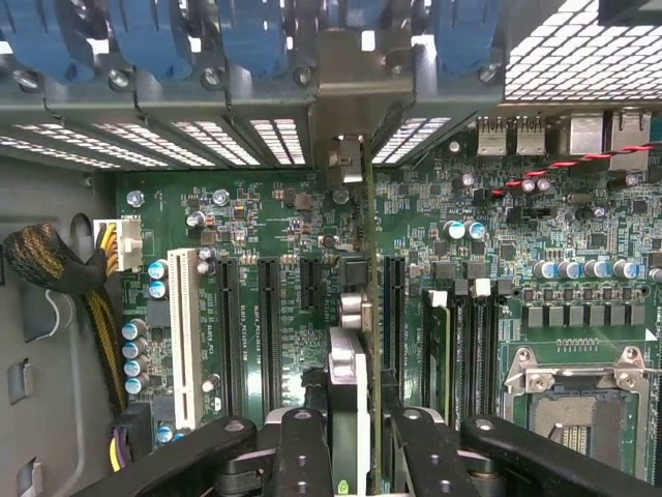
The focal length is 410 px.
Prompt: depth from camera for the white plug at pixel x=122, y=242
Measure in centimetres. No need to be exact.
Response: 18 centimeters

Prompt: Looking at this photo, what's the depth of the green motherboard at pixel x=269, y=208? Measure in centimetres. No need to be exact.
Response: 20 centimeters

Prompt: What's the camera depth reading for point x=143, y=252? Measure in centimetres. No need to be exact.
Response: 20 centimeters

Prompt: Between point x=309, y=88 and point x=114, y=361, what's closest to the camera?
Response: Point x=309, y=88

Prompt: For this image, determine the depth of point x=67, y=94. Measure in centimetres. No need to be exact.
Response: 9 centimeters

Prompt: Distance from point x=143, y=252 to the green motherboard at pixel x=269, y=208? Measure in centimetres. No need to be exact.
Response: 7 centimeters

Prompt: What is the direct line distance between the white plug at pixel x=122, y=242 and point x=309, y=88? Measure in centimetres. No need to be exact.
Response: 13 centimeters

